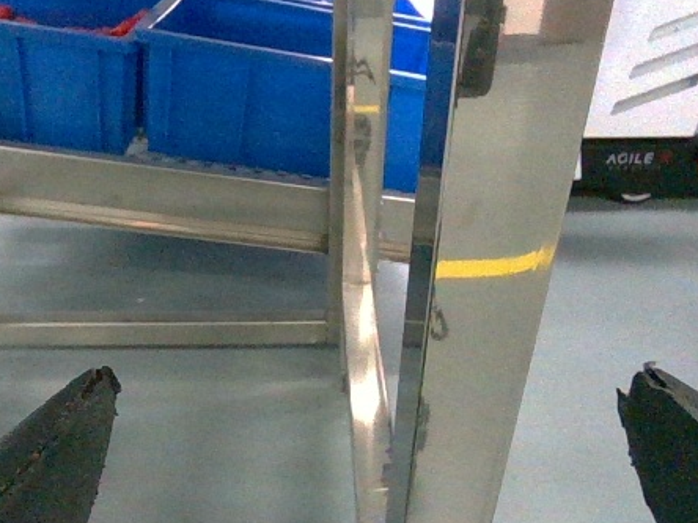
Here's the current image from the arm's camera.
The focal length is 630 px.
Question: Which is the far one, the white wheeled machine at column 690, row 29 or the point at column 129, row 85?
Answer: The white wheeled machine at column 690, row 29

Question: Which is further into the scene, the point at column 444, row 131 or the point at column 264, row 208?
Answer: The point at column 264, row 208

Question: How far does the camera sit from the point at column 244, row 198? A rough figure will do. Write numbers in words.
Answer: Eight hundred sixty millimetres

